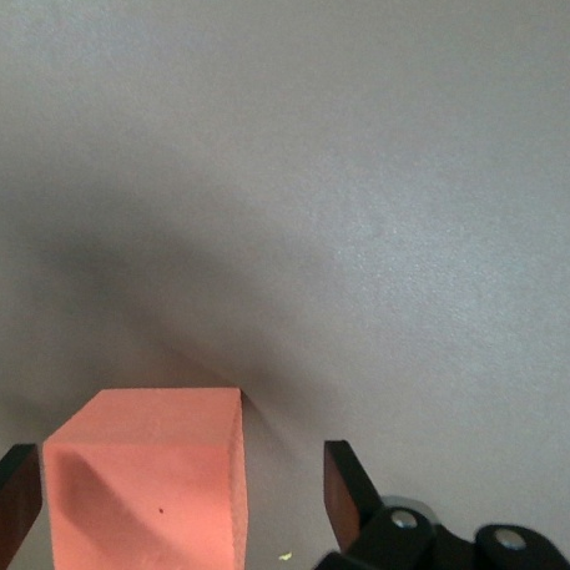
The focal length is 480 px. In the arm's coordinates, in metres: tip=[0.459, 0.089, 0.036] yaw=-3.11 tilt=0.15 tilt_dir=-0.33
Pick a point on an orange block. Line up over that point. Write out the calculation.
Orange block: at (149, 477)
Spot straight below the gripper: (183, 448)
Error right in the image: about -0.007 m
Error up in the image: about -0.001 m
Image right, in the arm's axes = (cos(yaw), sin(yaw)) = (cos(-3.11), sin(-3.11)) = (-1.000, -0.032)
Image up, in the arm's axes = (-sin(yaw), cos(yaw)) = (0.032, -1.000)
Move = error right * image right + error up * image up = -0.007 * (-1.000, -0.032) + (-0.001) * (0.032, -1.000) = (0.007, 0.001) m
Target = tip + move = (0.459, 0.089) + (0.007, 0.001) = (0.466, 0.090) m
Distance to move = sqrt(0.007^2 + 0.001^2) = 0.007 m
Lined up before the move (within 0.02 m)? 0.007 < 0.02, so yes
